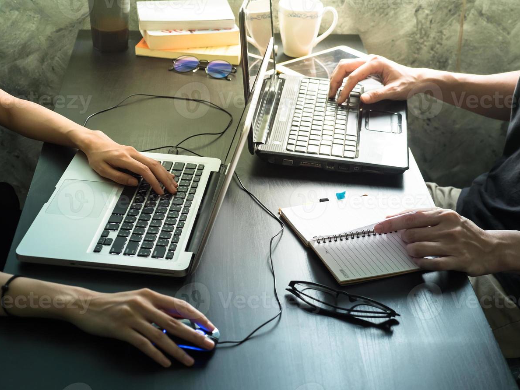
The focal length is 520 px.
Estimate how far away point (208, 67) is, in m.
1.385
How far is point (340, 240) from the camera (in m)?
0.861
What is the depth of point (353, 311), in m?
0.770
